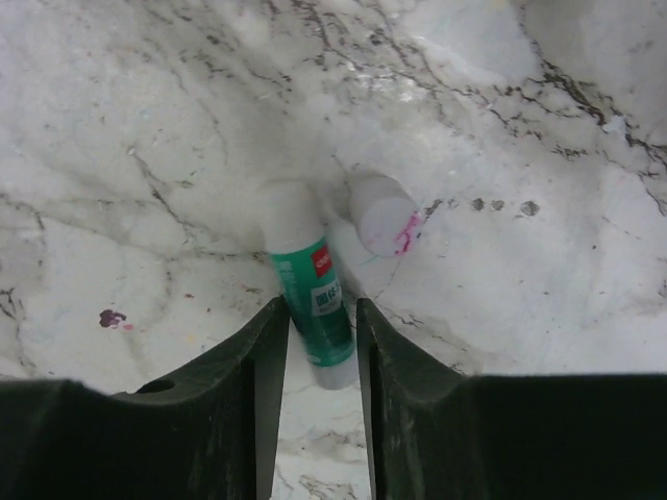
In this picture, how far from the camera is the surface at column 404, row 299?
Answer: 15.8 centimeters
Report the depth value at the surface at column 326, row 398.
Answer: 17.8 centimeters
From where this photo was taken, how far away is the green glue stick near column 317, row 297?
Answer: 13.1 centimeters
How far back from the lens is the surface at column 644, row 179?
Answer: 14.6 centimeters
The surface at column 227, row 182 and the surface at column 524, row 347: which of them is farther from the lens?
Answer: the surface at column 524, row 347
